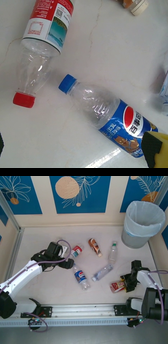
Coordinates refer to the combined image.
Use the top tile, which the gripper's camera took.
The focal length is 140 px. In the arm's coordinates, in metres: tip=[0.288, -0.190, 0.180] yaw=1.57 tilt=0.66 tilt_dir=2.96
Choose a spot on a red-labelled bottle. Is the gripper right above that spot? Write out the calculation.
Red-labelled bottle: pixel (45, 36)
Going straight down, the gripper lands at: (59, 123)
Gap right in the image ≈ -0.024 m
Gap up in the image ≈ 0.131 m
Image right, in the arm's axes = (cos(yaw), sin(yaw)) = (cos(1.57), sin(1.57)) = (0.001, 1.000)
Image up, in the arm's axes = (-sin(yaw), cos(yaw)) = (-1.000, 0.001)
Move = gap right × image right + gap up × image up = -0.024 × (0.001, 1.000) + 0.131 × (-1.000, 0.001) = (-0.131, -0.024) m
Goal = tip + move = (0.288, -0.190) + (-0.131, -0.024) = (0.157, -0.214) m
Distance to move = √((-0.131)² + (-0.024)²) = 0.133 m
Lined up (within 0.02 m)? 0.133 ≥ 0.02, so no
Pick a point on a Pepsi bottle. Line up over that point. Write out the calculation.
Pepsi bottle: pixel (111, 115)
Going straight down, the gripper lands at: (59, 123)
Gap right in the image ≈ 0.076 m
Gap up in the image ≈ 0.013 m
Image right, in the arm's axes = (cos(yaw), sin(yaw)) = (cos(1.57), sin(1.57)) = (0.001, 1.000)
Image up, in the arm's axes = (-sin(yaw), cos(yaw)) = (-1.000, 0.001)
Move = gap right × image right + gap up × image up = 0.076 × (0.001, 1.000) + 0.013 × (-1.000, 0.001) = (-0.013, 0.076) m
Goal = tip + move = (0.288, -0.190) + (-0.013, 0.076) = (0.275, -0.114) m
Distance to move = √((-0.013)² + 0.076²) = 0.077 m
Lined up already (within 0.02 m)? 0.077 ≥ 0.02, so no
